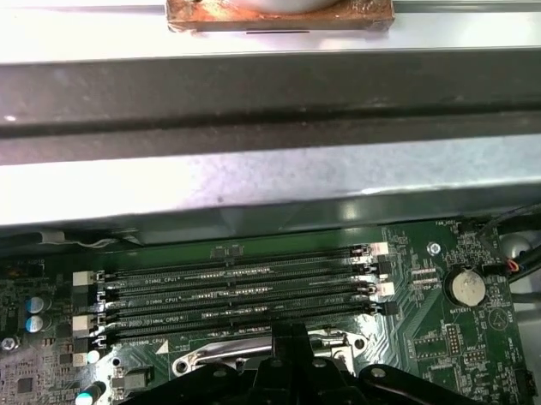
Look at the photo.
How far does the case wall located at (255, 92) lie from the point of view of this shot?
Options: 0.9 inches | 1.6 inches | 0.5 inches | 2.7 inches
1.6 inches
The surface at (286, 16) further away than the surface at (70, 142)?
Options: Yes | No
Yes
I'm checking: the surface at (501, 39) further than 4 inches from the camera?
Options: Yes | No
Yes
Depth of the surface at (266, 188) from the viewer?
Options: 0.8 inches | 1.6 inches
1.6 inches
Is the surface at (146, 229) more distant from the camera than 3 inches?
Options: Yes | No
Yes
The surface at (479, 205) and the surface at (146, 94): which of them is farther from the lens?
Options: the surface at (479, 205) | the surface at (146, 94)
the surface at (479, 205)
What's the as-the-crow-flies distance from the case wall located at (255, 92) to the surface at (146, 229)?
Options: 10.4 inches | 20.7 inches | 41.2 inches | 5.2 inches
5.2 inches
